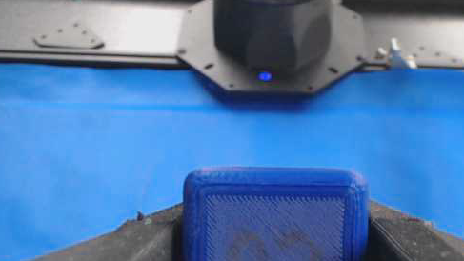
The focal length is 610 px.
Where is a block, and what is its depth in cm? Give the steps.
Position in the image: (274, 256)
Edges: (183, 254), (364, 257)
Apparent span = sqrt((364 - 183)**2 + (257 - 254)**2) = 181 px
Actual span ~ 3.9 cm
Distance from the camera = focal length * actual span / apparent span = 610 * 3.9 / 181 = 13.1 cm
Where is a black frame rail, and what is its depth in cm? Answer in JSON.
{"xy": [90, 23], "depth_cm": 70.1}
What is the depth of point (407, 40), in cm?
70.3
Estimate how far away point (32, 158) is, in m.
0.55
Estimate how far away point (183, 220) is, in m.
0.14
